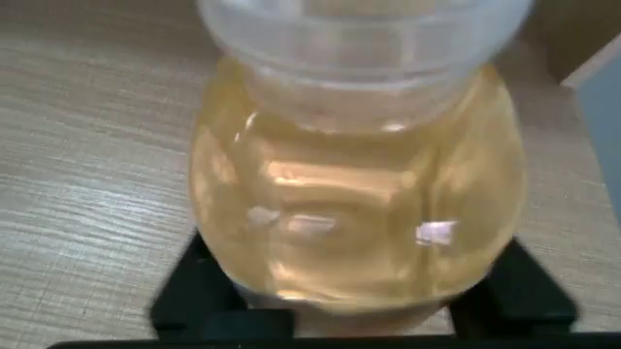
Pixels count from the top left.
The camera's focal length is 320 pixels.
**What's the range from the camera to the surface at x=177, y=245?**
Estimated at 177 mm.

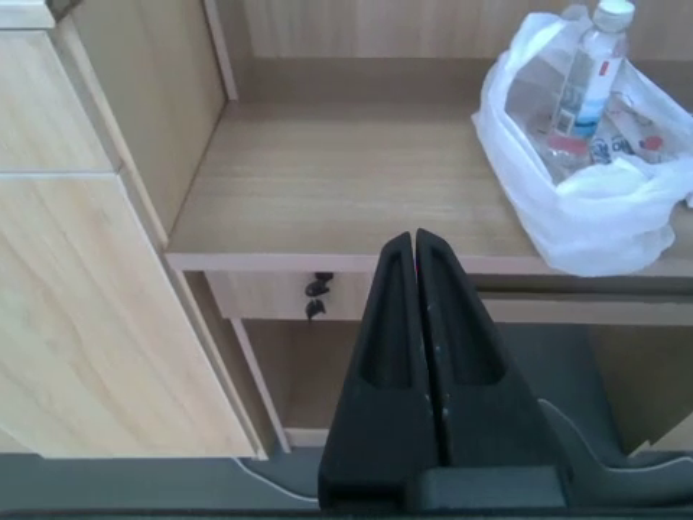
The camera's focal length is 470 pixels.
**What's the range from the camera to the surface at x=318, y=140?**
Estimated at 604 mm.

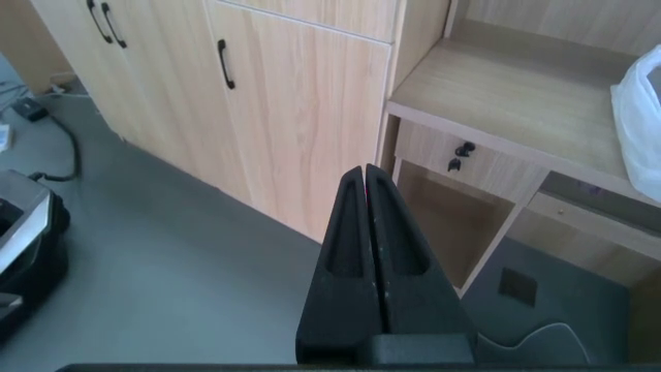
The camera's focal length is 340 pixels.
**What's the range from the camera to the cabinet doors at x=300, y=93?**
Estimated at 685 mm.

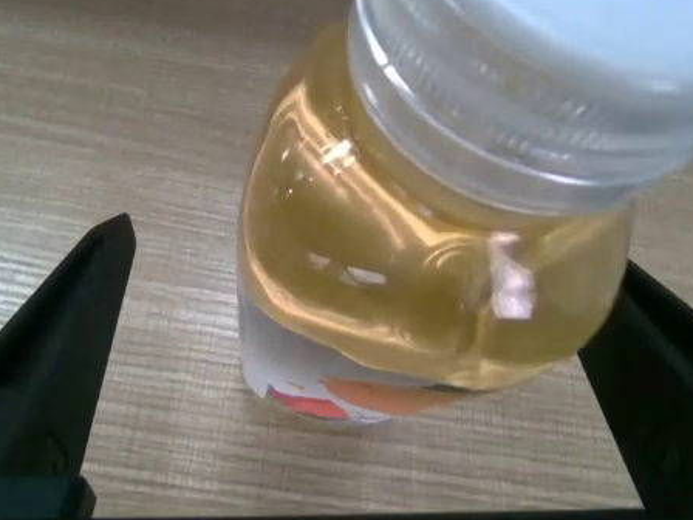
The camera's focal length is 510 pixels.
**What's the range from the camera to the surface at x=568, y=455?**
Estimated at 205 mm.

